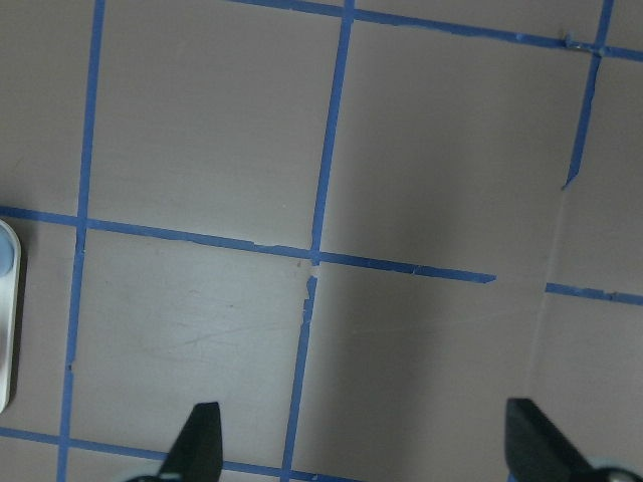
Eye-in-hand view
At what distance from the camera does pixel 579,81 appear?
0.451 m
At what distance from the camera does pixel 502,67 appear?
0.451 m
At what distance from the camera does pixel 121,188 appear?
0.470 m
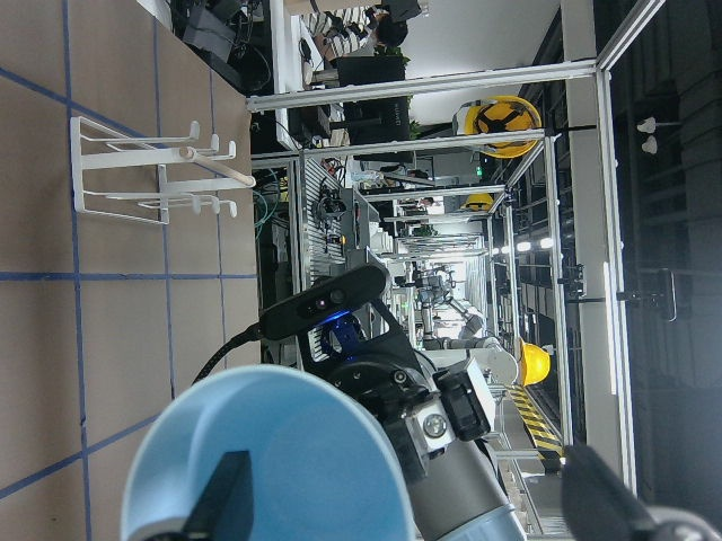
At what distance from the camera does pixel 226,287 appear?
1.207 m
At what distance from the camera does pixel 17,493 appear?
0.593 m
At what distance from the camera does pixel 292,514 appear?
0.199 m
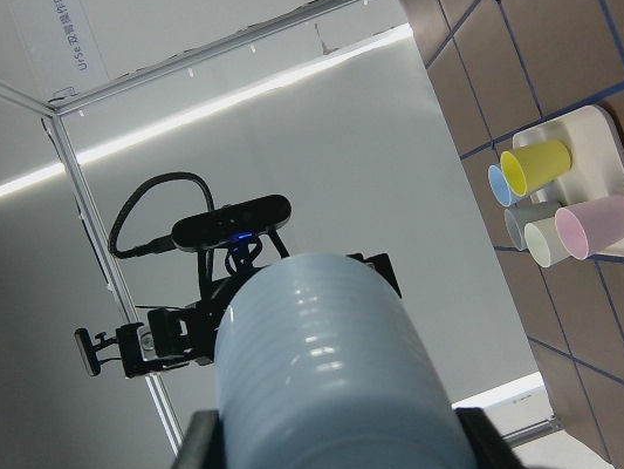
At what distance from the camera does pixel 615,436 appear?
1.076 m
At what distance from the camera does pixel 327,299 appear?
0.151 m
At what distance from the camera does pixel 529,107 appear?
0.921 m
